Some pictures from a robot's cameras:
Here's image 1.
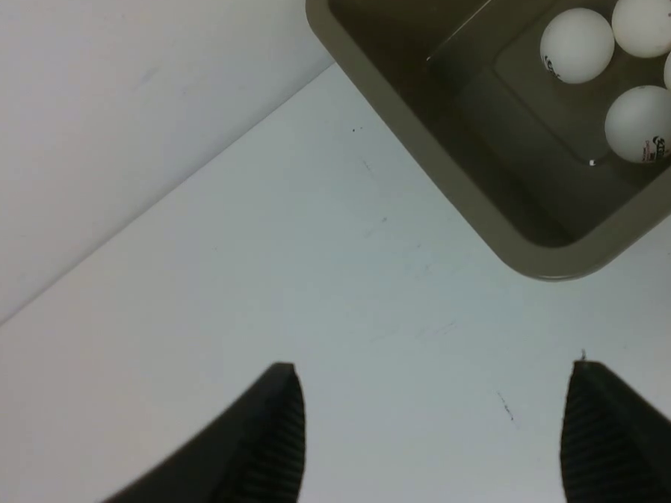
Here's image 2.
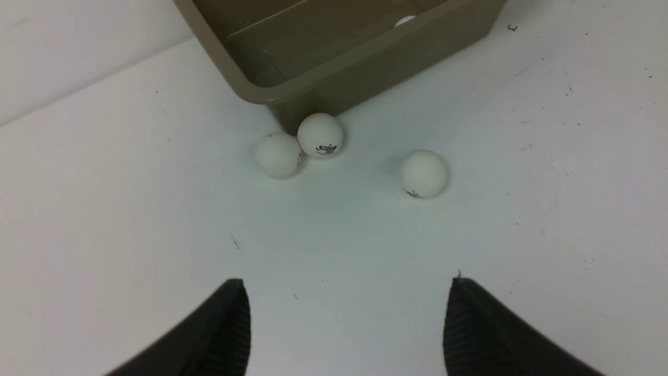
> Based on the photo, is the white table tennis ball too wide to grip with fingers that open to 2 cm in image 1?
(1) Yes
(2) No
(1)
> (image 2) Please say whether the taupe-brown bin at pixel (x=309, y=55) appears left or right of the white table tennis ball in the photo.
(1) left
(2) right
(1)
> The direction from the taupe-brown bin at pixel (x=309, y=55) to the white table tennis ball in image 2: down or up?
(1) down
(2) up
(1)
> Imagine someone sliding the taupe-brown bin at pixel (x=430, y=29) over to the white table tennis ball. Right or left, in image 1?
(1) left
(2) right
(2)
